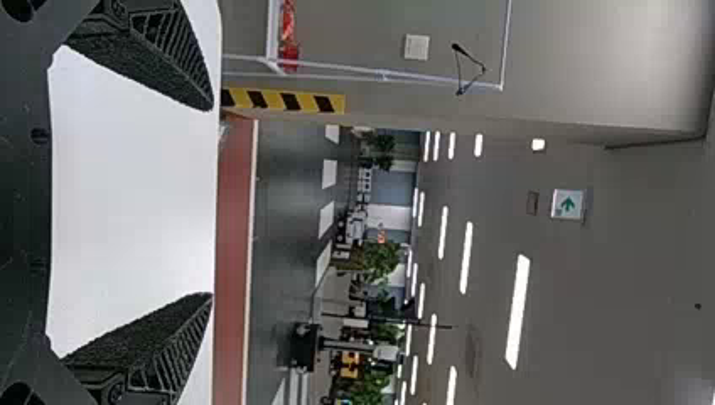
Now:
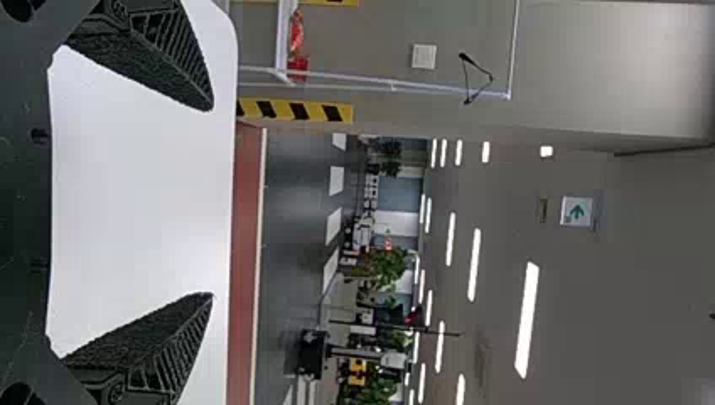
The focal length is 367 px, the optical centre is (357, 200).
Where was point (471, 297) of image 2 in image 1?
[463, 290]
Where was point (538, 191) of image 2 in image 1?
[530, 185]
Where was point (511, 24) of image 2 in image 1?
[505, 15]
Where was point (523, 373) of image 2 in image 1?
[514, 366]
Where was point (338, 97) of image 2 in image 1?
[330, 87]
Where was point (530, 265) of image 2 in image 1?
[521, 258]
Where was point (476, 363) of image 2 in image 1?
[467, 356]
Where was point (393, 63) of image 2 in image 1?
[385, 54]
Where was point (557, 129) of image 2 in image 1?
[549, 121]
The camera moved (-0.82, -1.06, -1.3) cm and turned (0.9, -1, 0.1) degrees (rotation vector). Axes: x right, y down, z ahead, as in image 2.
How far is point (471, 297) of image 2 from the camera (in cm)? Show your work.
Same point in image 1: (463, 290)
Lens distortion: small
Corrected for the turn = (463, 290) rotated by (-0.9, 1, -0.1) degrees = (471, 296)
Parallax in y = 296 − 297 = -1 px, too small to triangulate
Depth by eye ≈ 638.8 cm
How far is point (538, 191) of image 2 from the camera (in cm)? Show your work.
Same point in image 1: (530, 185)
Lens distortion: small
Corrected for the turn = (530, 185) rotated by (-0.9, 1, -0.1) degrees = (538, 190)
Parallax in y = 190 − 191 = -1 px, too small to triangulate
Depth by eye ≈ 397.3 cm
